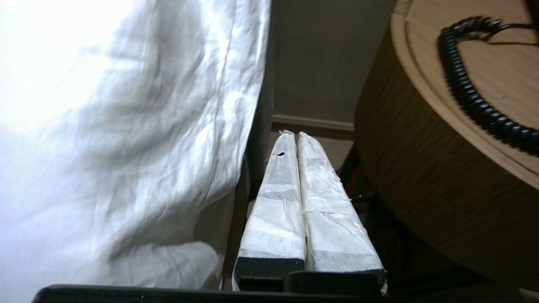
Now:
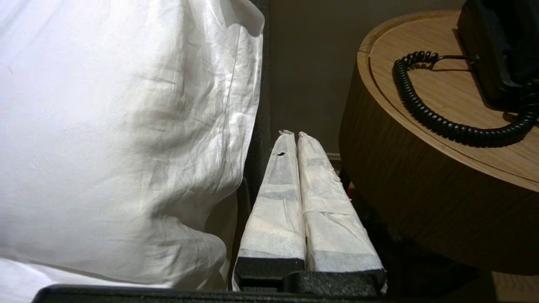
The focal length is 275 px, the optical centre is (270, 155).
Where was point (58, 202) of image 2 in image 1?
out of view
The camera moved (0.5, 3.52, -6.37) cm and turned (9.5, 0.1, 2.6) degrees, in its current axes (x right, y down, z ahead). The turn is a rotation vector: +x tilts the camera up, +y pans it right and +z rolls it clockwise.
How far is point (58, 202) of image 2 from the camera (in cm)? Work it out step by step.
In image 1: out of view, so can't triangulate
Depth ~ 17.5 cm
